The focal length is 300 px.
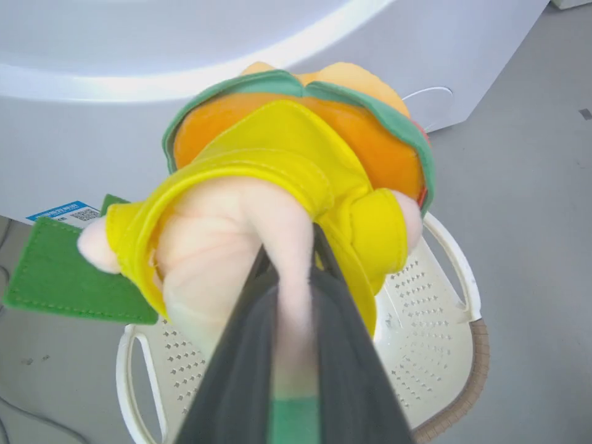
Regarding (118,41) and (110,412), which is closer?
(118,41)

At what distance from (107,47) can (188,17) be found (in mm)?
65

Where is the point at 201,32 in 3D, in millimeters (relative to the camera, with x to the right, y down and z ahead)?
(-74, -146, 228)

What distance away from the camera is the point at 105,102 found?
238 mm

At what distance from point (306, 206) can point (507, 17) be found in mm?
321

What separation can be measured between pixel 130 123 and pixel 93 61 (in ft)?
0.177

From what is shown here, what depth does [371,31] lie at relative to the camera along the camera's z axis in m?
0.243

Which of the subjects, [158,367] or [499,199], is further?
[499,199]

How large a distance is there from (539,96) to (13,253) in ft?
3.092

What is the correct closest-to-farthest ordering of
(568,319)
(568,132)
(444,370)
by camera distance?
(444,370) → (568,319) → (568,132)

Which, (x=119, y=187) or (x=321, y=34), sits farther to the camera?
(x=119, y=187)

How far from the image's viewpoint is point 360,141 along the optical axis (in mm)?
138

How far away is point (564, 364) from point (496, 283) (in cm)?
12.4

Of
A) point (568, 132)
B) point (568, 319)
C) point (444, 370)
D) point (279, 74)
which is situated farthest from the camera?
point (568, 132)

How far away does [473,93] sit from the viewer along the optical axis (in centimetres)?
37.3

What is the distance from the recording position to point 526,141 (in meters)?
0.476

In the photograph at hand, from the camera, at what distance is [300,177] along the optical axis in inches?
3.80

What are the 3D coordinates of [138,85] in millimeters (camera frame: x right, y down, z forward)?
(-129, -112, 243)

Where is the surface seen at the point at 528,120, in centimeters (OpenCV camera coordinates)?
(39.3, -17.1, 48.8)

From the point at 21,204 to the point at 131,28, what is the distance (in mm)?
247

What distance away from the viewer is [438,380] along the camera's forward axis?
28.8 centimetres

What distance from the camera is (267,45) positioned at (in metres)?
0.250

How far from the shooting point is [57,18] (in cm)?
19.1
